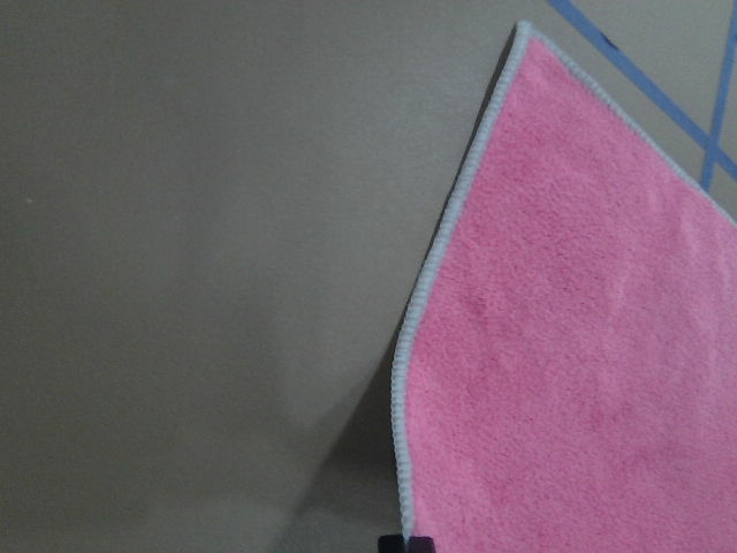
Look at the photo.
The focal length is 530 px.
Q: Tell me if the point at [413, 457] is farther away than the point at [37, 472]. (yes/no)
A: Yes.
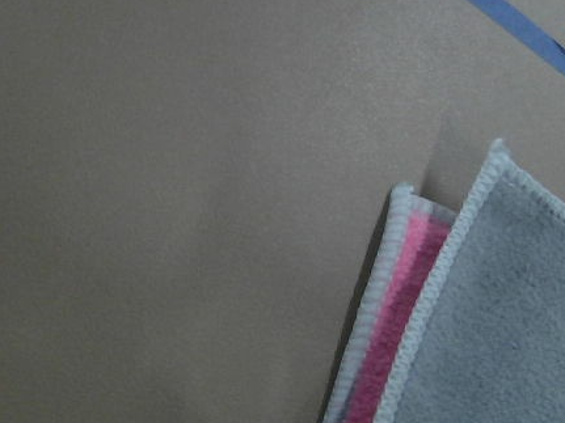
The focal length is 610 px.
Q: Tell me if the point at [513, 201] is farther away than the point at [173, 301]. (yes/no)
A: Yes.
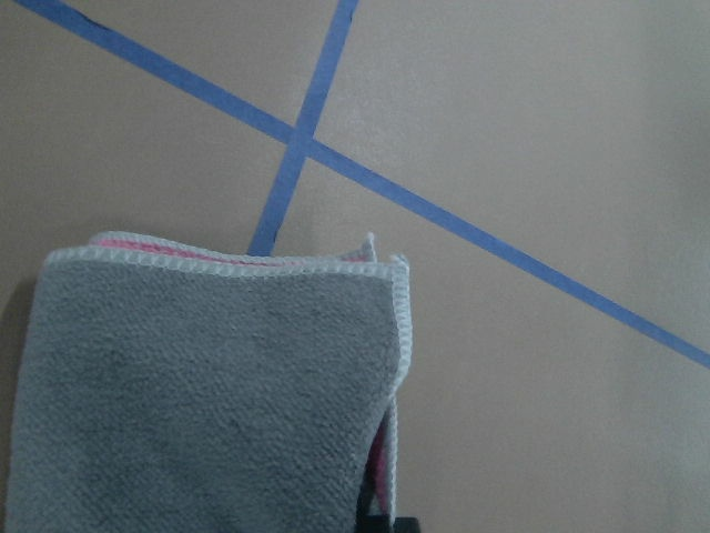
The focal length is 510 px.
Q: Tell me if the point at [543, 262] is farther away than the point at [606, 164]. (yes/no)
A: No.
